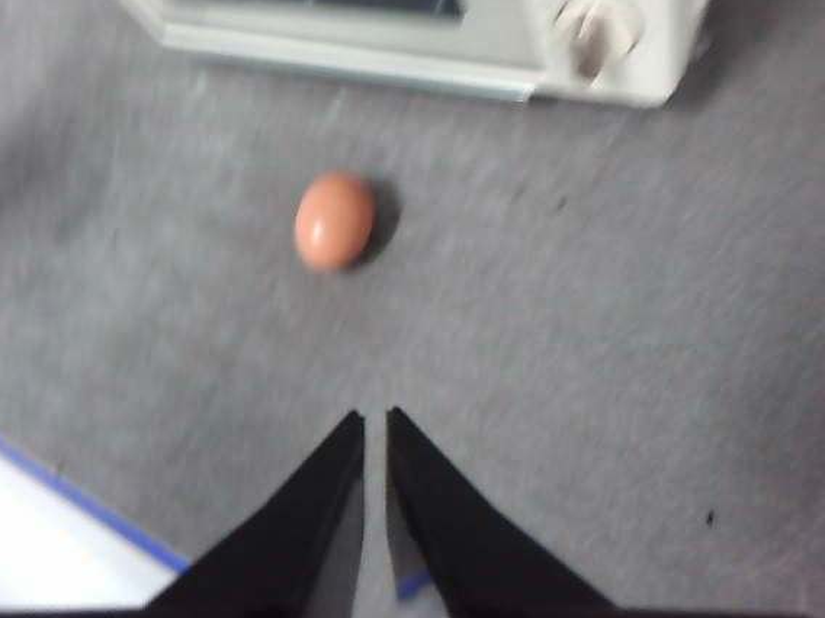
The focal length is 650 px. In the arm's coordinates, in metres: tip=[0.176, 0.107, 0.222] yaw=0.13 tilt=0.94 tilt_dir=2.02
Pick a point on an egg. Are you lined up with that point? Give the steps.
Egg: pixel (334, 222)
Spot straight below the gripper: (551, 550)
Gap right in the image ≈ -0.089 m
Gap up in the image ≈ 0.165 m
Image right, in the arm's axes = (cos(yaw), sin(yaw)) = (cos(0.13), sin(0.13)) = (0.992, 0.130)
Image up, in the arm's axes = (-sin(yaw), cos(yaw)) = (-0.130, 0.992)
Move = gap right · image right + gap up · image up = -0.089 · (0.992, 0.130) + 0.165 · (-0.130, 0.992) = (-0.110, 0.152) m
New position = tip + move = (0.176, 0.107) + (-0.110, 0.152) = (0.066, 0.259) m
Distance to move = √((-0.110)² + 0.152²) = 0.188 m
Lined up (within 0.02 m)? 0.188 ≥ 0.02, so no
